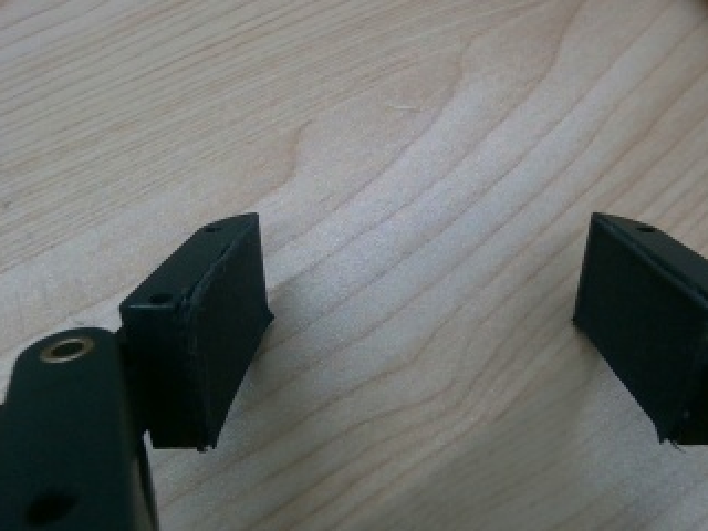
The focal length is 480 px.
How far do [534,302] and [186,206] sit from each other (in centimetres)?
8.4

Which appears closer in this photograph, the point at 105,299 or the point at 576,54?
the point at 105,299

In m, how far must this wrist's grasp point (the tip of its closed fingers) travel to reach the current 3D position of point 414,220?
0.010

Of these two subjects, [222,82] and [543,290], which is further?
[222,82]

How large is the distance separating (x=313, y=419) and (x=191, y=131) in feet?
0.265

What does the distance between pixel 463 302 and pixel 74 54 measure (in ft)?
0.425

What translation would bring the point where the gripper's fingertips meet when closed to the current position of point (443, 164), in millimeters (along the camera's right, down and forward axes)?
(9, -21, 13)

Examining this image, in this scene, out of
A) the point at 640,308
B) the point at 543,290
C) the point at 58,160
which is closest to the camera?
the point at 640,308

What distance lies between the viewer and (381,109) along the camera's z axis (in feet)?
0.421

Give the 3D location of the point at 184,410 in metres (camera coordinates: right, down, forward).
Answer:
(-0.025, 0.021, 0.072)

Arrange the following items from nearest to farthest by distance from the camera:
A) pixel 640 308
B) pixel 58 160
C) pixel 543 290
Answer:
pixel 640 308
pixel 543 290
pixel 58 160

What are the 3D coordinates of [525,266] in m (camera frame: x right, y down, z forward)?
(0.039, 0.000, 0.107)

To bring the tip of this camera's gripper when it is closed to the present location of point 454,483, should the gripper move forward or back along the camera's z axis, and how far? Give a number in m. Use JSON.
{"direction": "back", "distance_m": 0.017}

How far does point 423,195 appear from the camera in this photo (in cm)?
11.7

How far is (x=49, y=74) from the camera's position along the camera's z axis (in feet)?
0.460

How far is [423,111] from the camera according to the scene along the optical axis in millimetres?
127

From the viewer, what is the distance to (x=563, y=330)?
0.100m

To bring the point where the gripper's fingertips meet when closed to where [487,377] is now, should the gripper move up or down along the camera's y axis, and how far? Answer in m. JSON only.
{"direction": "down", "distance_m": 0.028}

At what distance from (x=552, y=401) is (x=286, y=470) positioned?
2.14 inches

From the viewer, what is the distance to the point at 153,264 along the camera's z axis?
11.3cm

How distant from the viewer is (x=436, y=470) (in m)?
0.091

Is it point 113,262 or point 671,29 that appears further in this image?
point 671,29

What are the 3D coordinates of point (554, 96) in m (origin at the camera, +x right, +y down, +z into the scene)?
(0.055, -0.047, 0.127)

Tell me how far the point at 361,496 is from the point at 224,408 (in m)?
0.032

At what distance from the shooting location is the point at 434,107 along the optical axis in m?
0.128

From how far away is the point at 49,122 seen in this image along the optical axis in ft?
0.435

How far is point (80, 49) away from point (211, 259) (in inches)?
4.12
